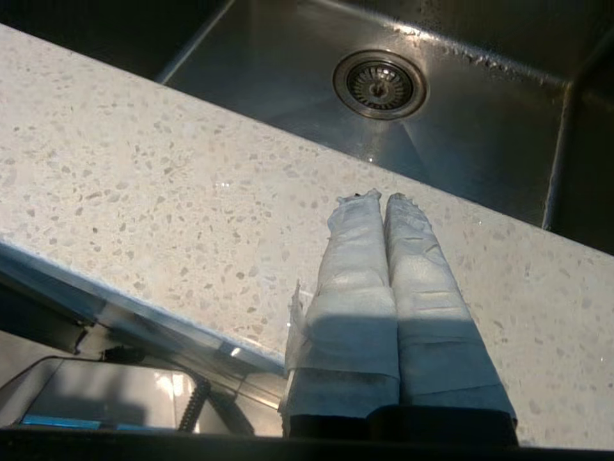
The distance from the camera to the worktop at (120, 191) is 18 centimeters.
Of the two, point (306, 29) and point (149, 104), the one nearest the camera is point (149, 104).
From the viewpoint, point (231, 86) is farther than point (598, 193) by approximately 14 centimeters.
For point (609, 143) versus point (506, 267), closer to the camera is point (506, 267).
Judging by eye, point (456, 255) is 16 centimeters from the camera.
